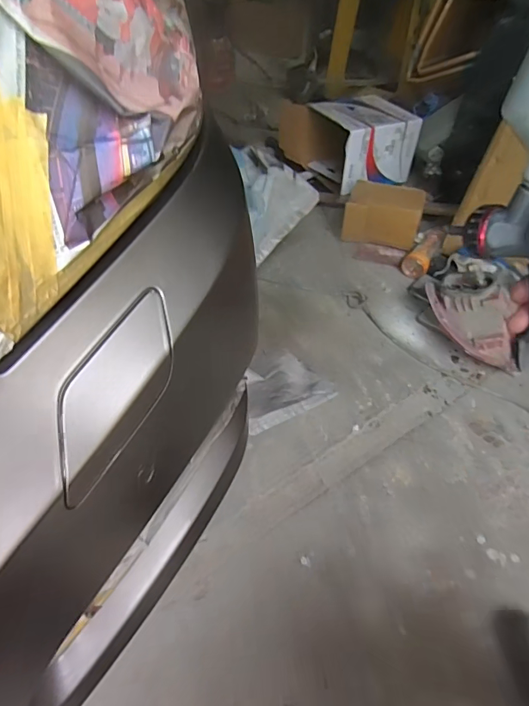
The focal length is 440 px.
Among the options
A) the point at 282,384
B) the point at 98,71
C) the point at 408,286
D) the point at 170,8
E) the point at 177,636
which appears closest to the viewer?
the point at 98,71

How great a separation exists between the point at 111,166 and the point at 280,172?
0.65 metres

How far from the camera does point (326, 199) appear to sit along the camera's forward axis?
1.25 m

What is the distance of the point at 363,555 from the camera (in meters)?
0.71

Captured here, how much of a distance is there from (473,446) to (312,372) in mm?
341

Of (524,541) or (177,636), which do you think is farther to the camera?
(524,541)

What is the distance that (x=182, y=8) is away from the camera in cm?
34.0

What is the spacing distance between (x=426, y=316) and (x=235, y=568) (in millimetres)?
691

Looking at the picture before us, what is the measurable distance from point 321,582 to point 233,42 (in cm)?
217.0

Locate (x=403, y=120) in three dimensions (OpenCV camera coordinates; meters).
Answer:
(0.379, -0.637, 1.191)

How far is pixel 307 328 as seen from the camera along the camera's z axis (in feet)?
3.35

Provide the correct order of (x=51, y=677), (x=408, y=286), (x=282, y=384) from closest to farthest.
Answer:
(x=51, y=677)
(x=282, y=384)
(x=408, y=286)

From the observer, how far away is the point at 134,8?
0.27 meters

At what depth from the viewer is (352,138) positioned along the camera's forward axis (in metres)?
1.13

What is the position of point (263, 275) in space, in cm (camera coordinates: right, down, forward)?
(-0.2, -19.9, 112.4)

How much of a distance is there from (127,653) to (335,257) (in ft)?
3.16

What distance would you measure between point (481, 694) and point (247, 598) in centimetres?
34.3

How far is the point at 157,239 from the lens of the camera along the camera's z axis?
0.33 metres

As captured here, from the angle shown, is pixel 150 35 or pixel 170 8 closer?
pixel 150 35

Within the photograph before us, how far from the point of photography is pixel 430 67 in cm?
119.1

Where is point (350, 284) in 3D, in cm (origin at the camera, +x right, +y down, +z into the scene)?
(21.9, -17.4, 111.1)

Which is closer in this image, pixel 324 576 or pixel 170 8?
pixel 170 8

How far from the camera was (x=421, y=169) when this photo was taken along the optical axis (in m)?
1.31
